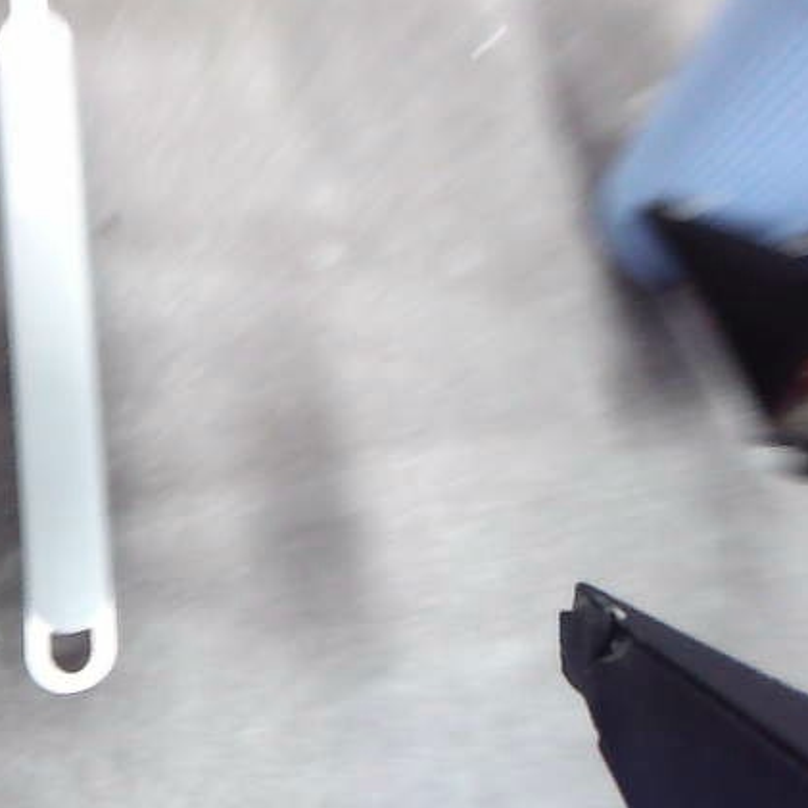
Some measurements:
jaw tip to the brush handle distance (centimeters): 10.7
